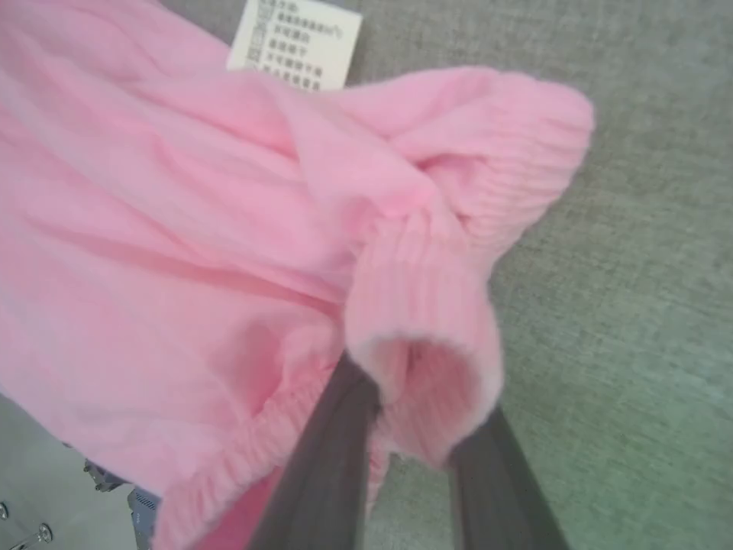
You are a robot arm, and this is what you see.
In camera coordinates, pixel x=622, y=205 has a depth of 70 millimetres.
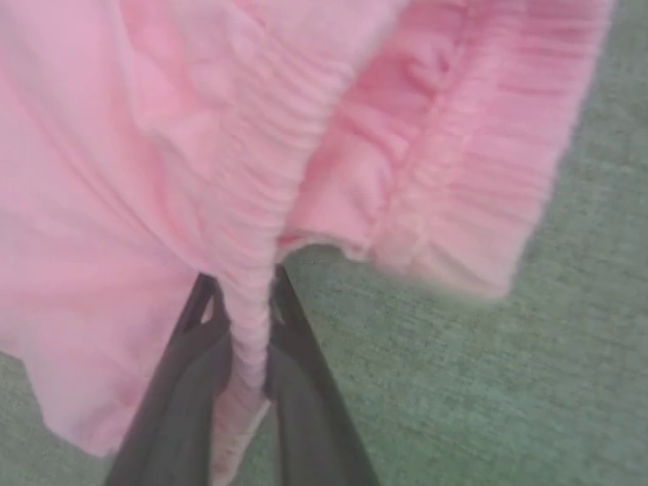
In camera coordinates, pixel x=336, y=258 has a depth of 106 millimetres.
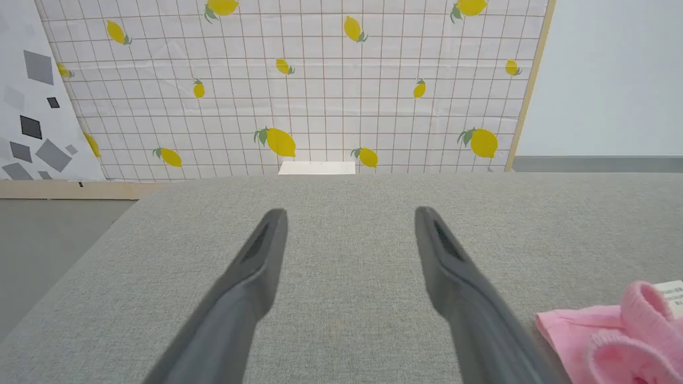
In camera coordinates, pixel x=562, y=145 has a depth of 1030 millimetres.
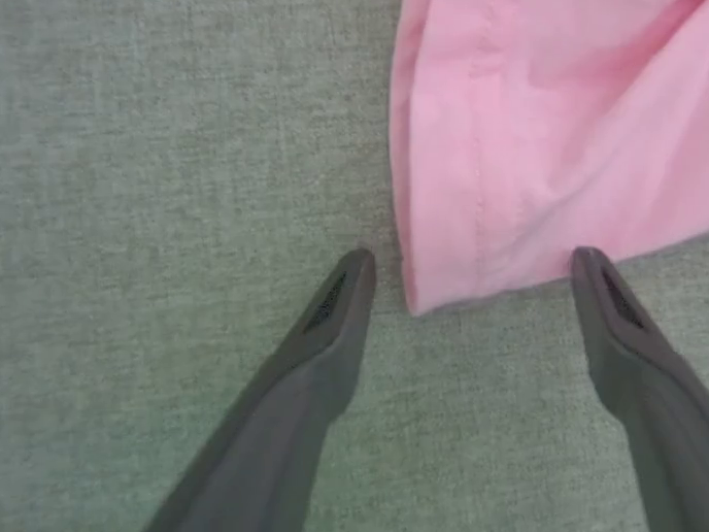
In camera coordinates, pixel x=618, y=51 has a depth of 109 millimetres.
